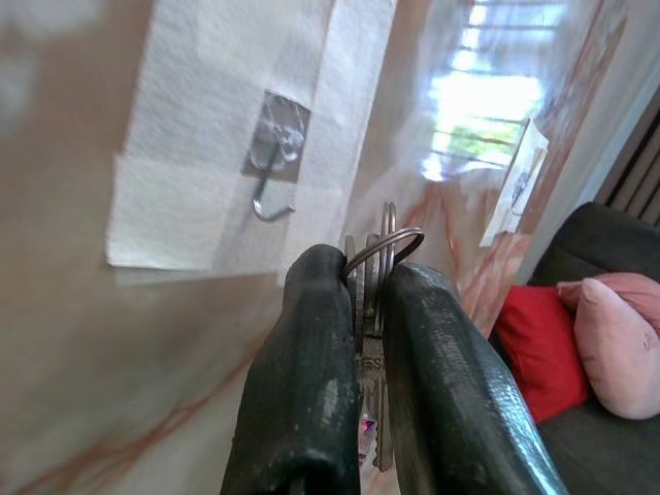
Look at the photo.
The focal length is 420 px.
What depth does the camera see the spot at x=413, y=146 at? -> 181 mm
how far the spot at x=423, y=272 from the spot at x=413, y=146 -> 111 mm
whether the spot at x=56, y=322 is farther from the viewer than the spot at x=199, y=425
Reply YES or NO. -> NO
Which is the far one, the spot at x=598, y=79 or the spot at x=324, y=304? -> the spot at x=598, y=79
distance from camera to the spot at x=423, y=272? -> 83 mm
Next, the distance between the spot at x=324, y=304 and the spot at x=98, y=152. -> 55 mm
